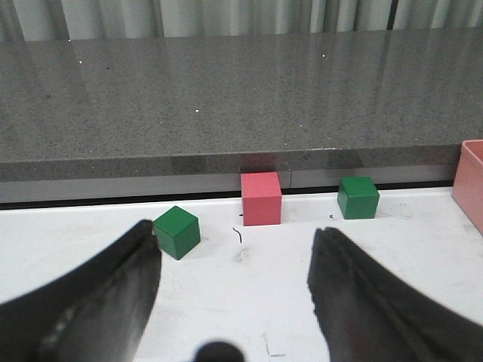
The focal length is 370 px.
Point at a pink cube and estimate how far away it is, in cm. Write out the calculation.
Pixel: (260, 186)
Edge pixels: (260, 173), (263, 224)
Apparent size = √((263 − 260)² + (224 − 173)²) = 51 px
True size ≈ 8.1 cm
Depth = focal length × true size ÷ apparent size = 370 × 8.1 ÷ 51 = 58.8 cm
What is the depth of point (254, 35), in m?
1.115
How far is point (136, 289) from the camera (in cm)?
9.4
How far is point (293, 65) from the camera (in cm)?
89.2
